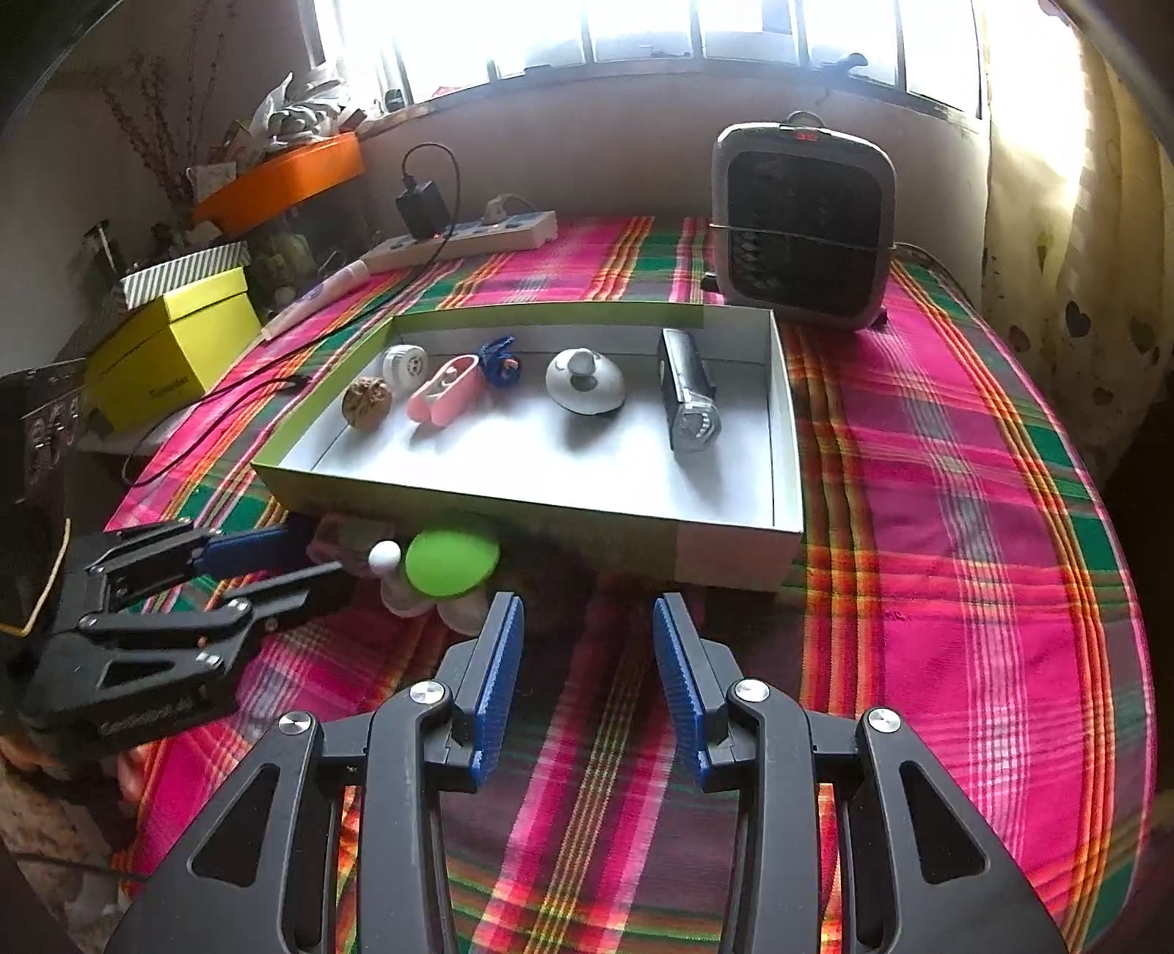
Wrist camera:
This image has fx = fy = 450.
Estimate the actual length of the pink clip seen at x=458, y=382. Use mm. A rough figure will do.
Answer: 47
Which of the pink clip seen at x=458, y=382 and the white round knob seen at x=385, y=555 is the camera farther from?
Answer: pink clip
